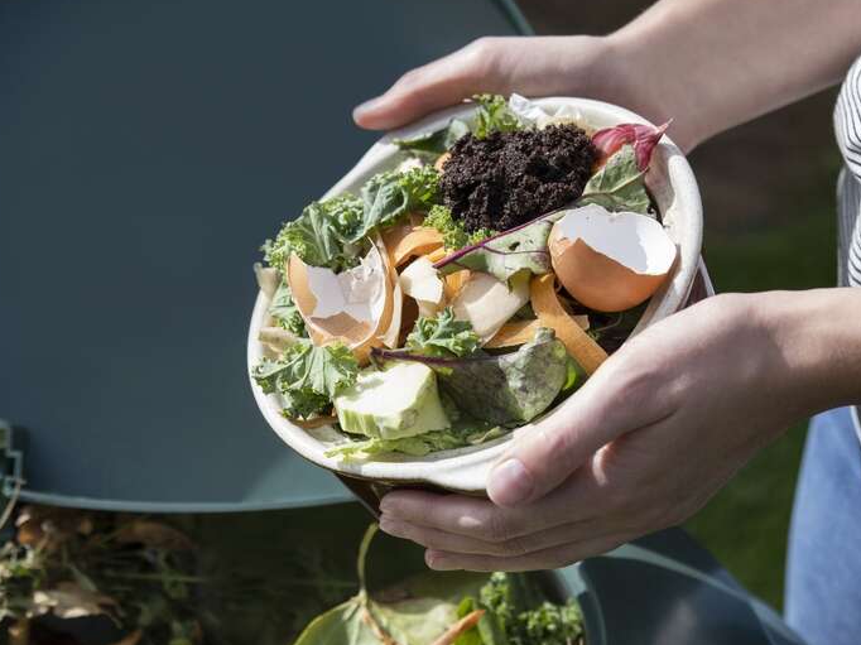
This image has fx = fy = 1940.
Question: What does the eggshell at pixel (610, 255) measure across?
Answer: 4.0 centimeters

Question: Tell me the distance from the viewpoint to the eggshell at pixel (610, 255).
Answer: Somewhere near 77.0 centimeters.

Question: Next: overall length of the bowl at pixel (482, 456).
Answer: Estimated 19.7 centimeters.

